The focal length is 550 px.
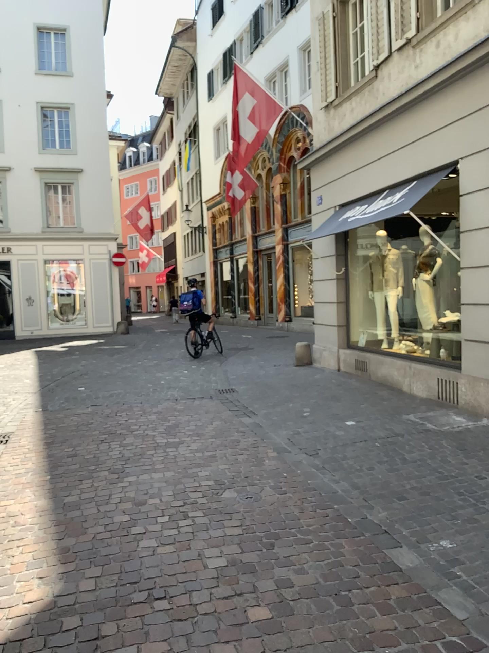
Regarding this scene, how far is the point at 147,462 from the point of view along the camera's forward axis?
491 centimetres

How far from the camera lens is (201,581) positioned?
2.87 m

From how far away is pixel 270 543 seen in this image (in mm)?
3297

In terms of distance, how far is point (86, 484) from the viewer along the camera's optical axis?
4.38 metres

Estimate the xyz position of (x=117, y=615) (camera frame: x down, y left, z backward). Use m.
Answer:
(1.39, 0.61, -2.61)

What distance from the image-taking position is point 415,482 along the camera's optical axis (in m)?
4.23

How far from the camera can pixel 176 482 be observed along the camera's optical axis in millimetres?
4359

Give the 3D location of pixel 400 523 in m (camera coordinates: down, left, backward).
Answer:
(1.29, -1.01, -3.56)

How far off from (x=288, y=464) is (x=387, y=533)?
4.71 feet

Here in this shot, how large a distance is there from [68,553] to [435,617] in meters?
2.05

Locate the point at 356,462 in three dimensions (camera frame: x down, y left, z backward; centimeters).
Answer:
(119, -97, -474)

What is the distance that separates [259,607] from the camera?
8.68 feet

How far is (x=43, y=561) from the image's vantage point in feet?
10.4

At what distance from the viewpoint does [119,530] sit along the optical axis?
3496 millimetres

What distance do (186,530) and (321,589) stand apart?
40.2 inches
